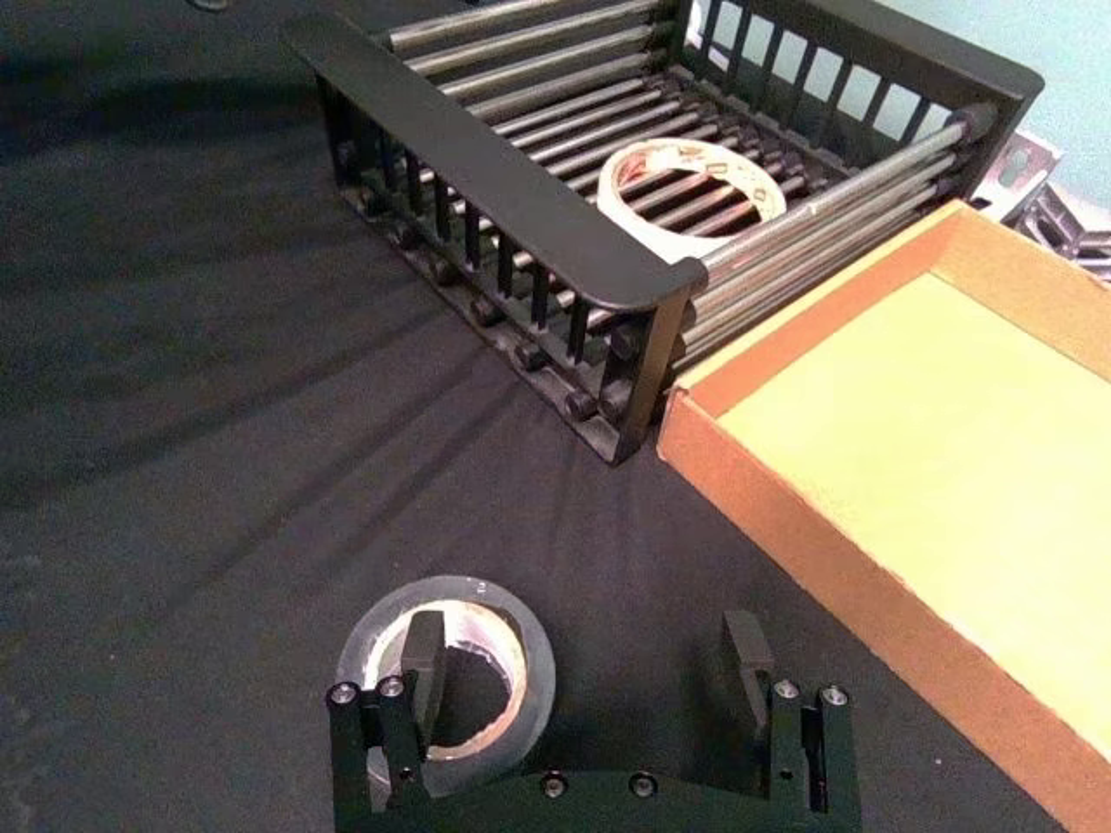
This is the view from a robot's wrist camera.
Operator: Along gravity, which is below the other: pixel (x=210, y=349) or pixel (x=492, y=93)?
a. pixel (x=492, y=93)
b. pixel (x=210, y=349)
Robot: b
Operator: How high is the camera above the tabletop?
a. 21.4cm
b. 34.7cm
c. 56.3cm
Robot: a
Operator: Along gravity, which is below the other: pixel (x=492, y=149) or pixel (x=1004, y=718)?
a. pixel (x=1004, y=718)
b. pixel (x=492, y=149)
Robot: a
